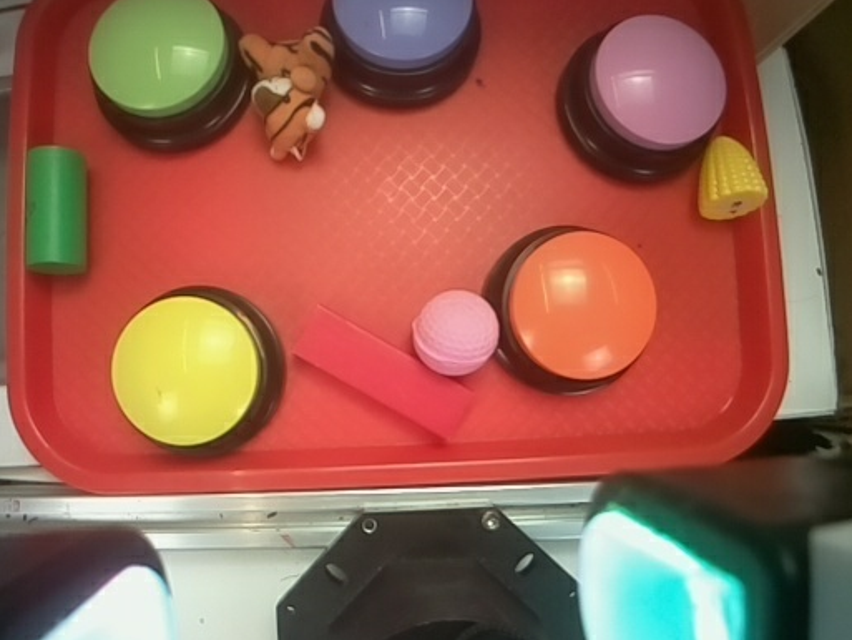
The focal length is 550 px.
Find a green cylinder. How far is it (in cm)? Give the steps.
Location: (57, 211)
Edge pixels: (56, 147), (56, 273)
Size in pixels = 273 - 147 = 126 px
Actual size ≈ 6.3 cm
Distance from the camera = focal length · actual size / size in pixels = 550 · 6.3 / 126 = 27.5 cm
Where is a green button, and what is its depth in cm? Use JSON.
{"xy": [158, 52], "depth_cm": 25.7}
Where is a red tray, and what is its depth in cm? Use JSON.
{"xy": [377, 454], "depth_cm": 28.0}
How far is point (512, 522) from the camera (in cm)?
26.4
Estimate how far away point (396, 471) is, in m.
0.274
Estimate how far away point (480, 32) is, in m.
0.285
